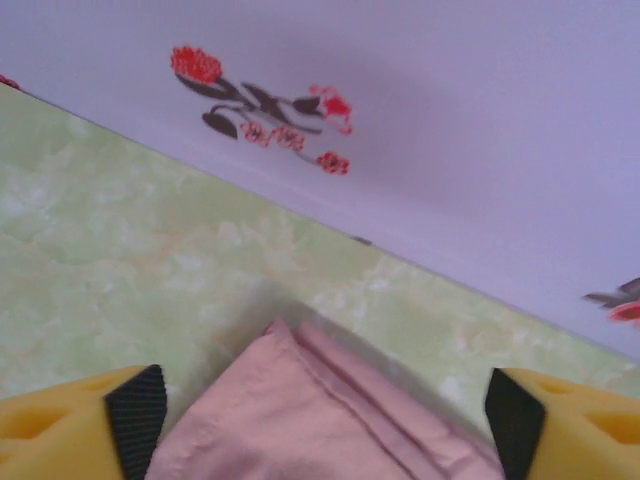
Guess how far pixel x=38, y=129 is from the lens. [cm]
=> roughly 27.6 cm
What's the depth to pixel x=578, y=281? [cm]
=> roughly 27.3 cm
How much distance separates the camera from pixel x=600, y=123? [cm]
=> roughly 16.4 cm
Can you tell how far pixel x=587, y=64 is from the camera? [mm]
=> roughly 144 mm
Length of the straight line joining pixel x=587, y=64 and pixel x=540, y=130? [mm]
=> roughly 35 mm
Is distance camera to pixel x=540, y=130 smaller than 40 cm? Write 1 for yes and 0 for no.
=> 1
